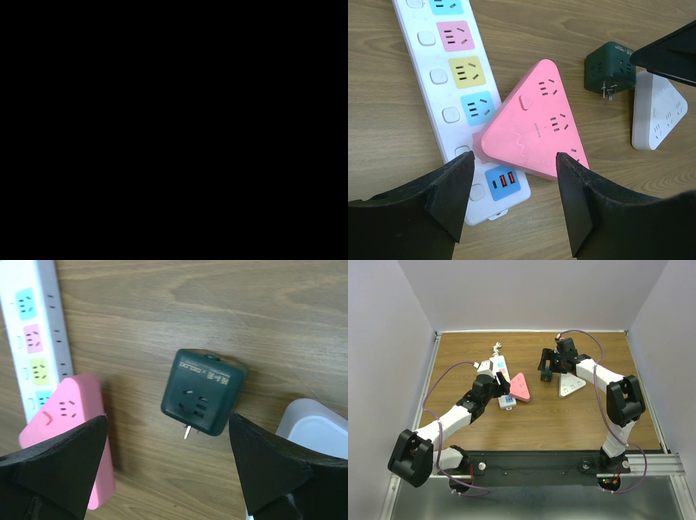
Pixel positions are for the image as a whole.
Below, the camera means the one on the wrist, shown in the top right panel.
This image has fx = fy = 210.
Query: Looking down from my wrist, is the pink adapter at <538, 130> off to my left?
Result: no
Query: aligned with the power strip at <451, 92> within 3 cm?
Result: no
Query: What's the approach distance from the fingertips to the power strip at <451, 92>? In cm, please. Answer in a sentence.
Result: Projected onto the approach axis, the distance from the fingertips to the power strip at <451, 92> comes to 9.1 cm.
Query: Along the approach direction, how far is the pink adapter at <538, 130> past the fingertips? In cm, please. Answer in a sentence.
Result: To be level with the pink adapter at <538, 130>, the gripper must still advance 6.2 cm.
